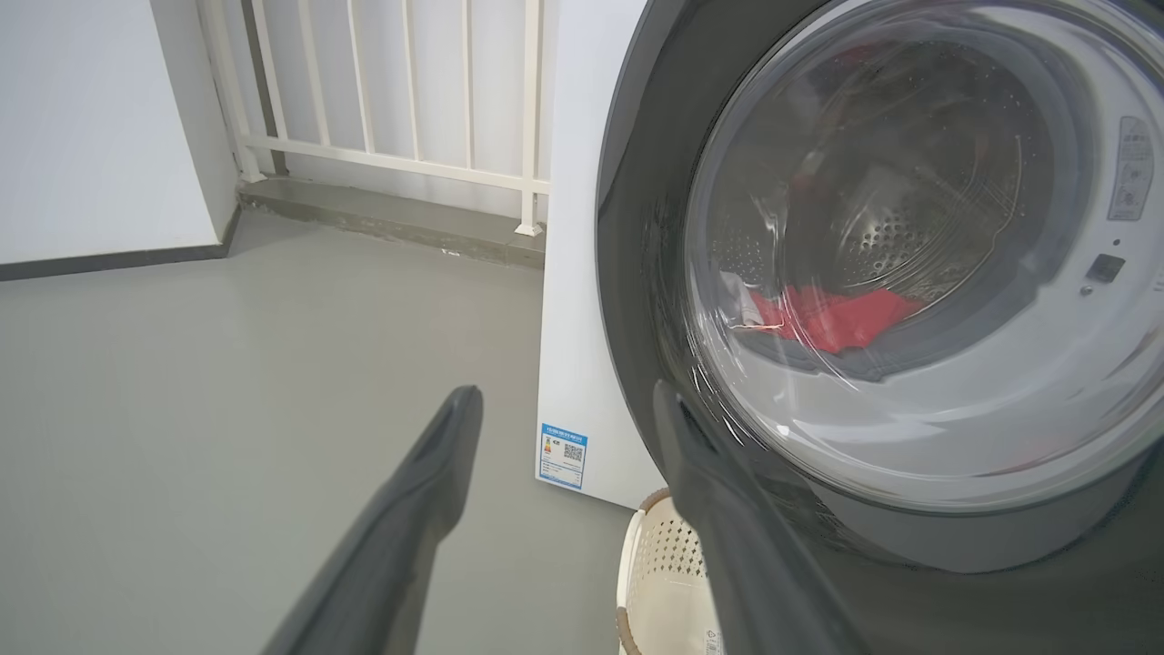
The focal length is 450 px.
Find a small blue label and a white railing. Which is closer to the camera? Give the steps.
Small blue label: at (564, 444), depth ≈ 57.8 cm
White railing: at (252, 139), depth ≈ 127.9 cm
Comparison: 57.8 < 127.9
Answer: small blue label
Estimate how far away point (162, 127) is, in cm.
95.6
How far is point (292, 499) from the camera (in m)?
0.581
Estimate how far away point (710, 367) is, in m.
0.445
